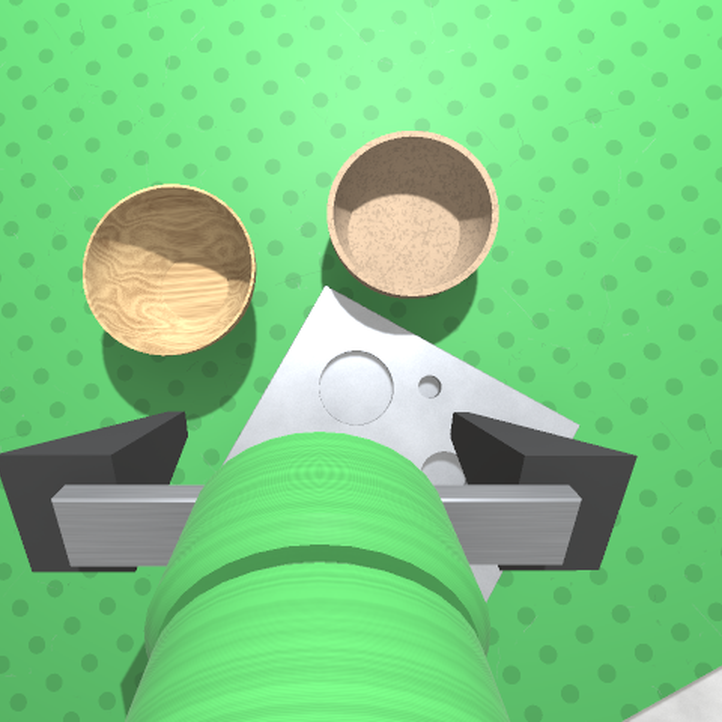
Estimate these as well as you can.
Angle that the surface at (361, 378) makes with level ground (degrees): 0
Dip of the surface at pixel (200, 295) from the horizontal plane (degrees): 0
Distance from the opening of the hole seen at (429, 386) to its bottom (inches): 0.2
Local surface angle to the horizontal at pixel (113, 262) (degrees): 63
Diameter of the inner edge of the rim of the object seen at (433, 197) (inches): 3.3
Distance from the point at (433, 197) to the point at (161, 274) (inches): 6.7
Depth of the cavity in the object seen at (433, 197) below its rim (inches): 1.1
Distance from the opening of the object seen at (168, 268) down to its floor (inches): 1.5
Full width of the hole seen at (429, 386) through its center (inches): 0.5
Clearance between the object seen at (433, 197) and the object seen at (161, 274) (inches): 1.6
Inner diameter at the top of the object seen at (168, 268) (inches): 3.4
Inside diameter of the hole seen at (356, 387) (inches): 1.7
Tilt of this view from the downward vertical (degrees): 5
